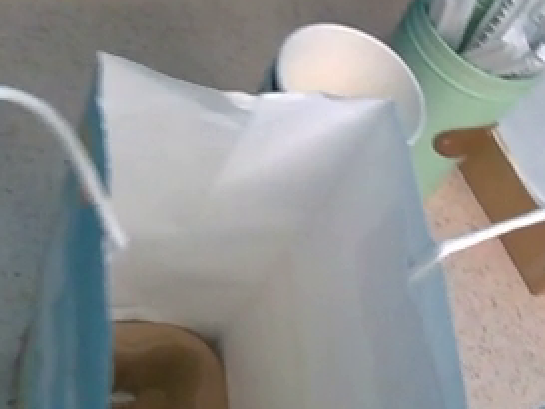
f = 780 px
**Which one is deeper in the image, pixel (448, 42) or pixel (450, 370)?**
Pixel (448, 42)

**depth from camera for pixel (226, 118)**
~0.278 m

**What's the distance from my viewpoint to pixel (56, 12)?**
~0.610 m

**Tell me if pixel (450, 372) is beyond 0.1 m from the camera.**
Yes

